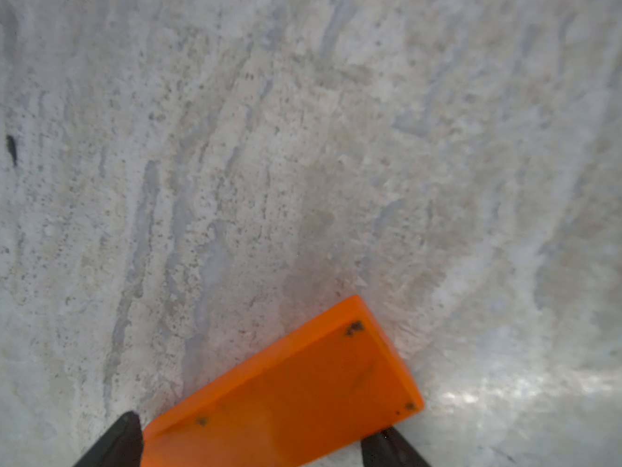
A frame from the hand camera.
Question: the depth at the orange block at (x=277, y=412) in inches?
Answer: 3.3 inches

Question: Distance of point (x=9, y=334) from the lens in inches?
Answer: 4.1 inches

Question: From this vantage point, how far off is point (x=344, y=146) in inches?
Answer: 3.5 inches

